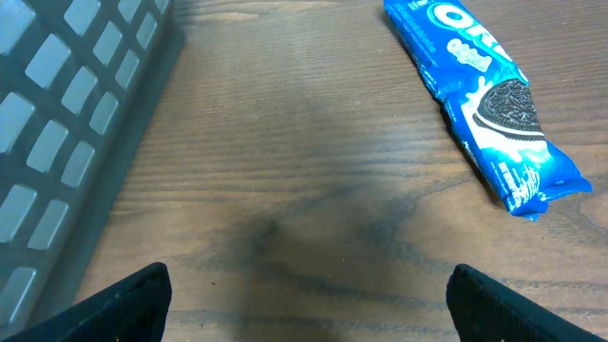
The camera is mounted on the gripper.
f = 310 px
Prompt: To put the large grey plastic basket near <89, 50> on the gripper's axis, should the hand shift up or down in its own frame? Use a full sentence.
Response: In the end effector's frame, pointing straight at the large grey plastic basket near <89, 50> requires the gripper to move up.

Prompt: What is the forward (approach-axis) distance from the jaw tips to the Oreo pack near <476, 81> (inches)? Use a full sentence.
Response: The forward offset of the Oreo pack near <476, 81> from the gripper's fingertips along the tool axis is 5.1 in.

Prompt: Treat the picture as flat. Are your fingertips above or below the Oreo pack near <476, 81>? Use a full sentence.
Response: The fingertips appear below the Oreo pack near <476, 81> in the picture.

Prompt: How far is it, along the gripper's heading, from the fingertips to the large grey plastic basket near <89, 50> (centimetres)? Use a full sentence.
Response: Along the tool axis, the large grey plastic basket near <89, 50> sits beyond the tool tip by 11.0 cm.

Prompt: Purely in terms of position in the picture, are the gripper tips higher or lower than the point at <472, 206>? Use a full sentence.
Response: In the picture, the gripper tips appear lower than the point at <472, 206>.

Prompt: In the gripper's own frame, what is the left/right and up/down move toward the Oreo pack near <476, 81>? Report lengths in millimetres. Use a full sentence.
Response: The alignment correction needed for the Oreo pack near <476, 81> in the gripper's frame is 109 mm to the right and 38 mm up.

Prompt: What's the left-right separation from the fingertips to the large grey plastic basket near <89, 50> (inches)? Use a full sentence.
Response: Centering the tool tip on the large grey plastic basket near <89, 50> calls for a sideways translation of 4.7 in to the left.

